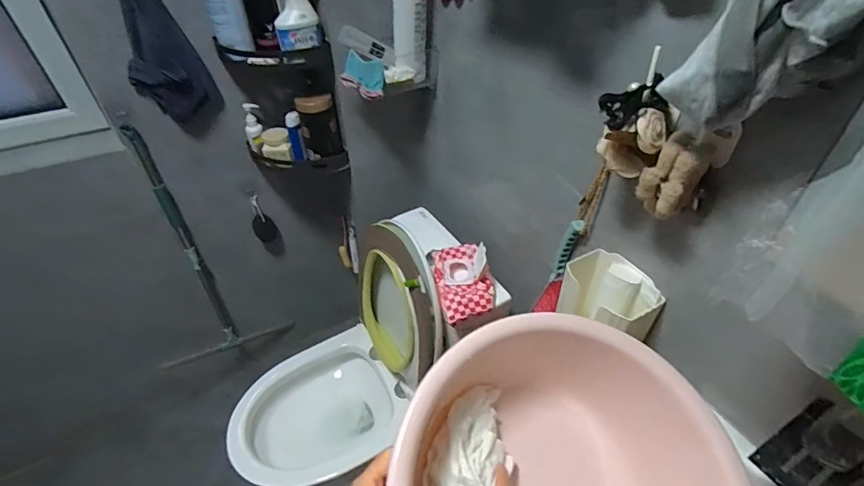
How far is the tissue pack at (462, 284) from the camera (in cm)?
90.0
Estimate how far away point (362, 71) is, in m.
0.922
